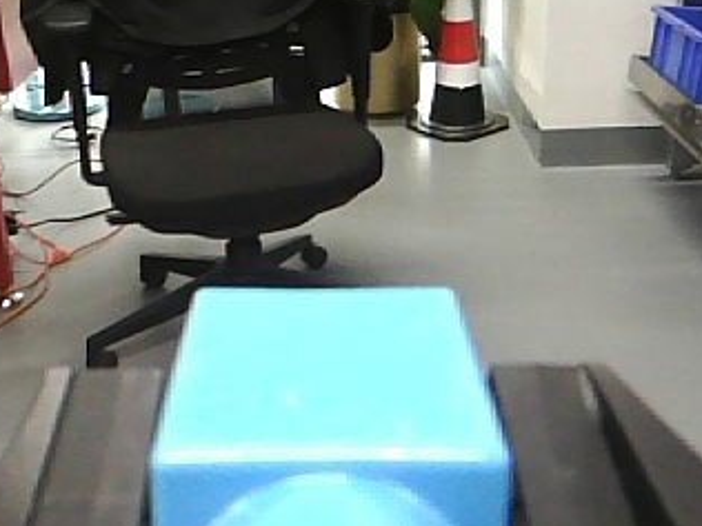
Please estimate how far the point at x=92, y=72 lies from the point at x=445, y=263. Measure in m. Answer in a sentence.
Measured point to point, the point at x=92, y=72 and the point at x=445, y=263 are 0.86m apart.

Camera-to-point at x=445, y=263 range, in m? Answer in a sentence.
The distance between the camera and the point at x=445, y=263 comes out to 2.42m.

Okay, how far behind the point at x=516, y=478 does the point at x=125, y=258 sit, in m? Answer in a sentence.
The depth offset of the point at x=125, y=258 relative to the point at x=516, y=478 is 2.40m.

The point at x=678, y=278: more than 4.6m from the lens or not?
no

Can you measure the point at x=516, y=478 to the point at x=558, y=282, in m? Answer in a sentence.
Measured in 3D, the distance from the point at x=516, y=478 to the point at x=558, y=282 is 2.26m.

